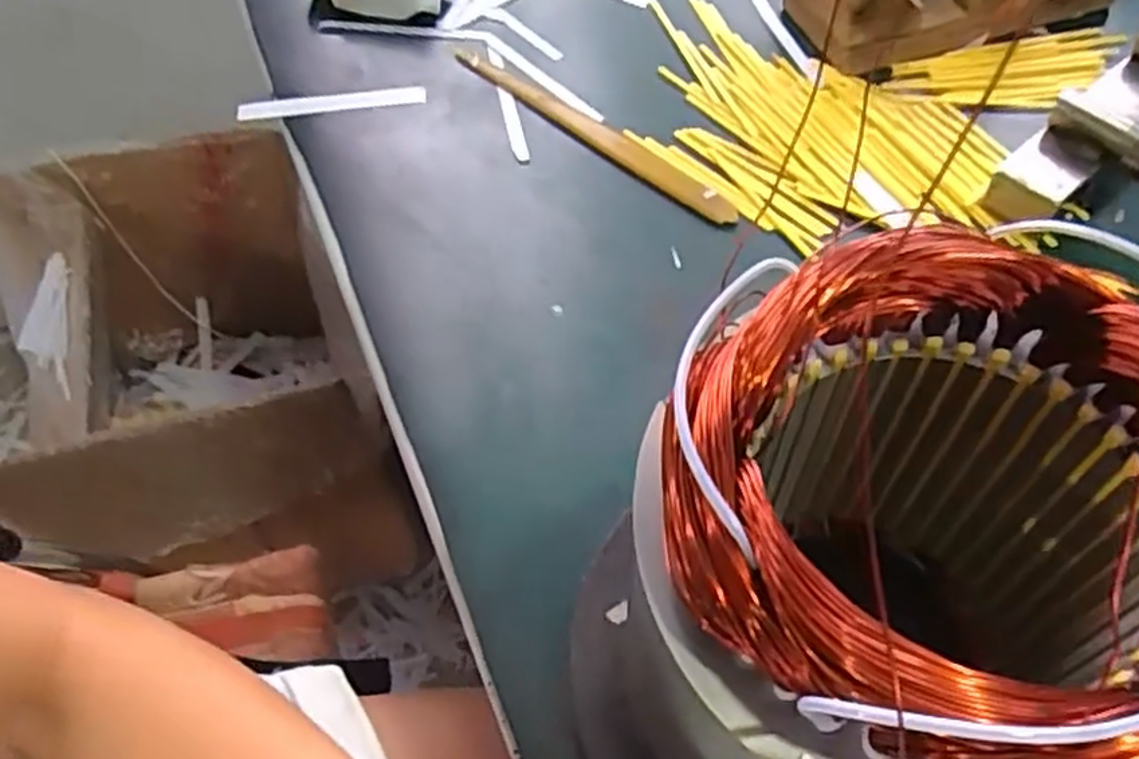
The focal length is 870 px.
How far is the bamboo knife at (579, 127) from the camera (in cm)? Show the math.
Edges: (459, 50), (737, 222)
True span parallel to the image plane ≈ 18.7 cm
Span in the image = √((737 - 459)² + (222 - 50)²) = 327 px
Distance = focal length × true span / span in the image = 870 × 18.7 / 327 = 49.8 cm
